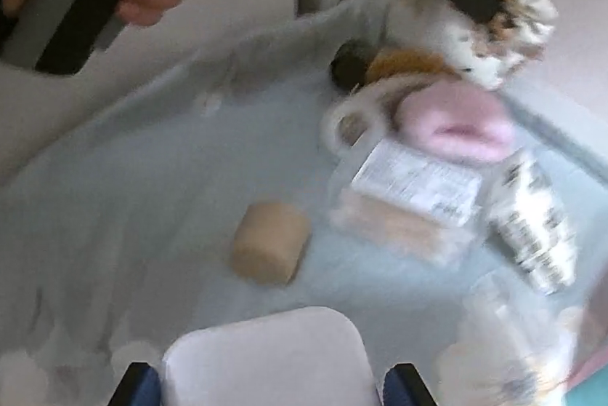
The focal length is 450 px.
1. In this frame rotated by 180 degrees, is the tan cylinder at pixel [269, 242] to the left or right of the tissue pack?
right
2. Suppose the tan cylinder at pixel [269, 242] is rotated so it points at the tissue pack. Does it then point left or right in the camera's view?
right
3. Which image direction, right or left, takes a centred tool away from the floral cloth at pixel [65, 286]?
right
